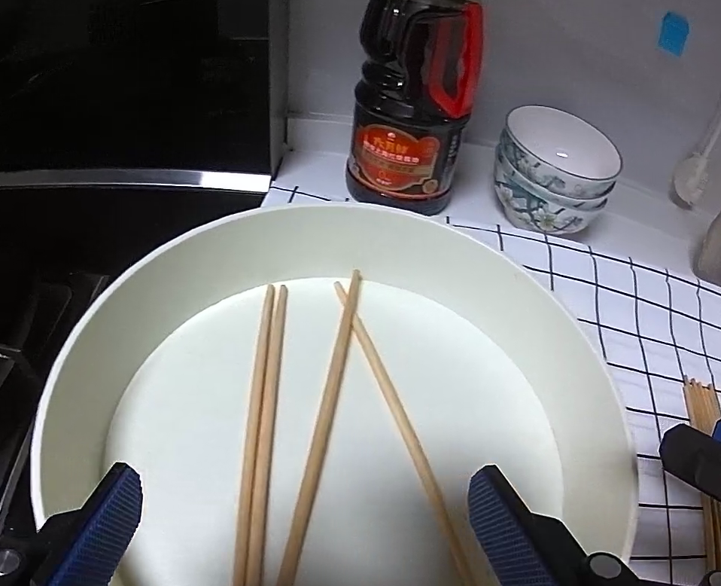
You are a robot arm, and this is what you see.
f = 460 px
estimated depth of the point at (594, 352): 23 cm
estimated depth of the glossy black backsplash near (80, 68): 33 cm
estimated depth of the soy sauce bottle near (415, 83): 34 cm
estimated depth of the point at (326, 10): 38 cm
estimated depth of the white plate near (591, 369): 23 cm
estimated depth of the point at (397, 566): 20 cm
